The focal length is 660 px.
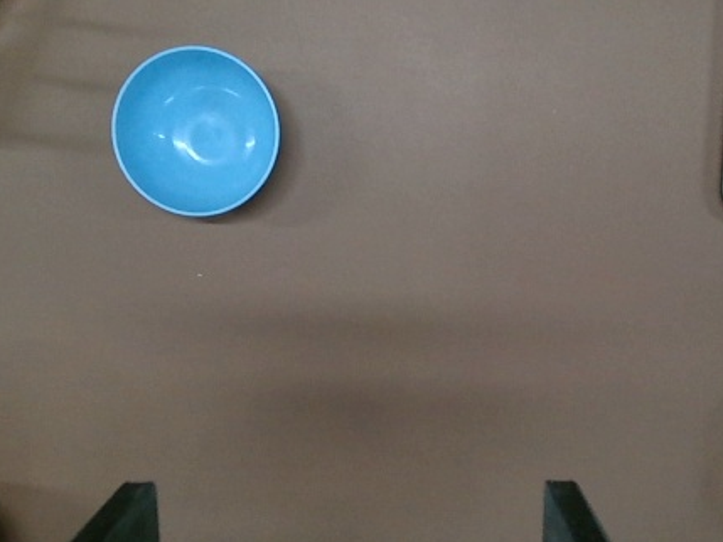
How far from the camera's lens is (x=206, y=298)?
1.954 feet

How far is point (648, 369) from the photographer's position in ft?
1.910

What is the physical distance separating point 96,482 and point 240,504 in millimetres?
136

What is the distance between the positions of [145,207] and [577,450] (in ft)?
1.471

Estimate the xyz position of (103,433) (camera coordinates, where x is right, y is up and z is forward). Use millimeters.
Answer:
(-238, -150, 620)

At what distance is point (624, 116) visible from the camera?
0.551 m

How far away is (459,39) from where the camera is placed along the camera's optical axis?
0.550m

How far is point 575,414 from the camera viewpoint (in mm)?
592

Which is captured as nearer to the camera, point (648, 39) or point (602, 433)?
point (648, 39)

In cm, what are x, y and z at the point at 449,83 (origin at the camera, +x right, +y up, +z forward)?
(7.6, 16.3, 55.6)

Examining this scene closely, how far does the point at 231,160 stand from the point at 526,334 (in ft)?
0.990

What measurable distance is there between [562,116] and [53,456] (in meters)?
0.558

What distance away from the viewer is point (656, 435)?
1.938 ft

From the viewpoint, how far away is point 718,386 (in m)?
0.581

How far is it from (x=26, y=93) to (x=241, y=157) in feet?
0.656

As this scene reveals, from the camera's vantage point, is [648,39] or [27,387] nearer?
[648,39]

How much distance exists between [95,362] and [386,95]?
0.358 metres

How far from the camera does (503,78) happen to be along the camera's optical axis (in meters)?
0.553

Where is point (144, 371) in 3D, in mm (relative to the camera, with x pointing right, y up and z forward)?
(-198, -91, 609)

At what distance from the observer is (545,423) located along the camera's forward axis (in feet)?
1.951

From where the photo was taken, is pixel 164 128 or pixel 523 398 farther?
pixel 523 398
